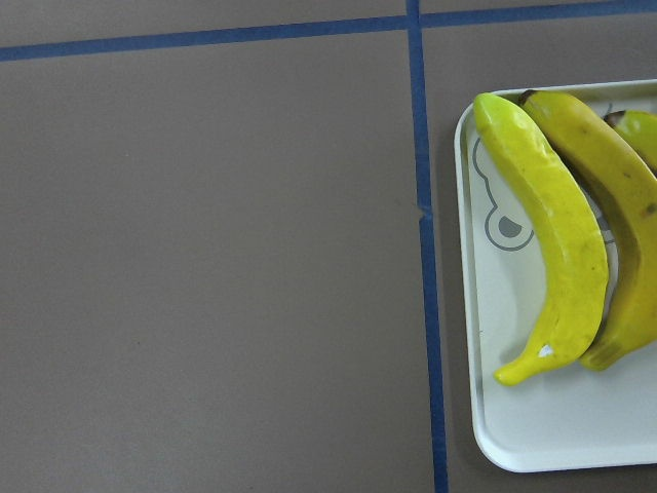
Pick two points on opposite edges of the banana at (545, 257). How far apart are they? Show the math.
True span: about 16.2 cm
Edge pixels: (535, 124), (554, 368)
Span in the image = sqrt((554 - 535)^2 + (368 - 124)^2) = 245 px
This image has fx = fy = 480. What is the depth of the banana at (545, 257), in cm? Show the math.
Depth = focal length * true span / span in the image = 480 * 16.2 / 245 = 31.7 cm
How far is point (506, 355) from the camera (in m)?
0.345
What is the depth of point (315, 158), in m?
0.345
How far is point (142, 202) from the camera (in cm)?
35.0
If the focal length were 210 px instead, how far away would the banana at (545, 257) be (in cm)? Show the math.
Depth = focal length * true span / span in the image = 210 * 16.2 / 245 = 13.9 cm
